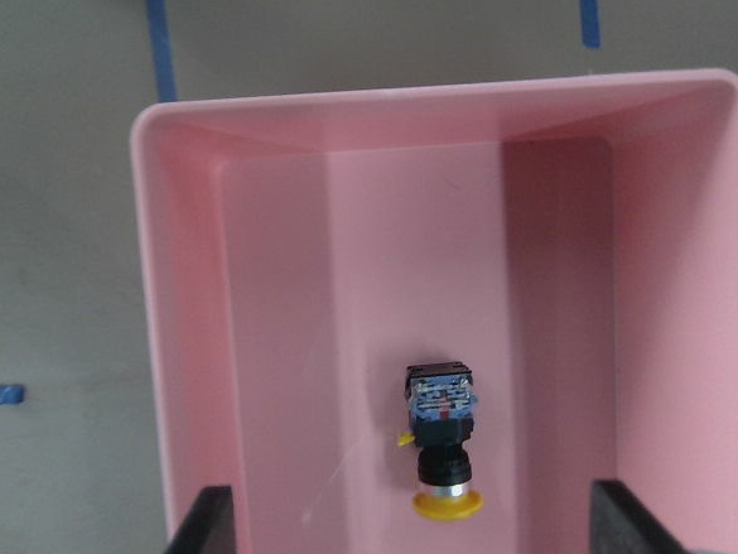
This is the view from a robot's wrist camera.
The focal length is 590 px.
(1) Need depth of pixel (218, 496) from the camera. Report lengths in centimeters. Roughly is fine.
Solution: It's 14 centimeters away.
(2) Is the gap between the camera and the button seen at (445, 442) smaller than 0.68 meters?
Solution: Yes.
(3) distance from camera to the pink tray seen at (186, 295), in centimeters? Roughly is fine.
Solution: 26 centimeters or so.
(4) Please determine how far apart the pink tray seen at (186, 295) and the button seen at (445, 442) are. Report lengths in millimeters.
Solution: Somewhere around 151 millimeters.
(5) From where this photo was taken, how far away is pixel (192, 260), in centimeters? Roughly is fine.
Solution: It's about 28 centimeters away.
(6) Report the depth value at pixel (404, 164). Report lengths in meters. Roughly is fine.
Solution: 0.32 meters.
